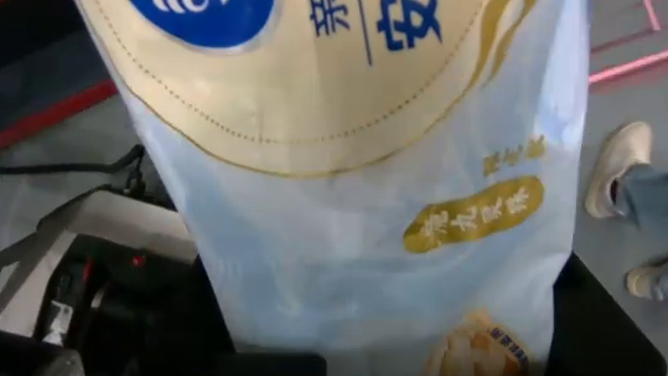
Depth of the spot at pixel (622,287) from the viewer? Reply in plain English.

In camera coordinates, the spot at pixel (622,287) has a depth of 1.146m.

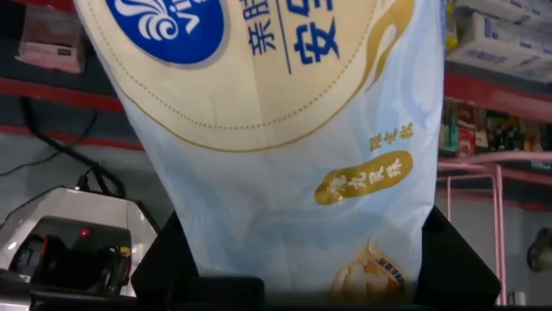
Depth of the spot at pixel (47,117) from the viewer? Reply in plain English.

In camera coordinates, the spot at pixel (47,117) has a depth of 1.009m.

